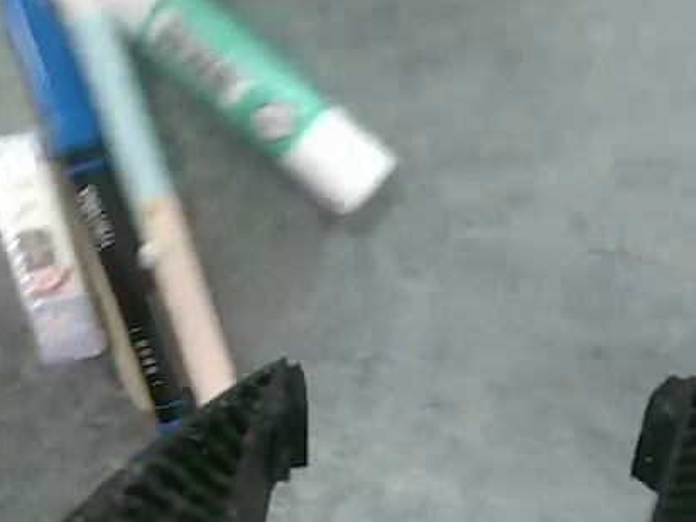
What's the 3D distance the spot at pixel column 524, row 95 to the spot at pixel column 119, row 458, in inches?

Roughly 6.0 inches.

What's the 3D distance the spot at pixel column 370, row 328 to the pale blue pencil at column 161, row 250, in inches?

Roughly 2.4 inches.

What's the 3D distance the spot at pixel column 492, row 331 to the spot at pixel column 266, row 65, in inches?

Roughly 3.7 inches.

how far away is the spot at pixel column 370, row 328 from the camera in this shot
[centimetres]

Somewhere near 21.5 centimetres.

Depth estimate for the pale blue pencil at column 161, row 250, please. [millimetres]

The depth is 200 millimetres.

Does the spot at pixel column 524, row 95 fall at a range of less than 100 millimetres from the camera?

no

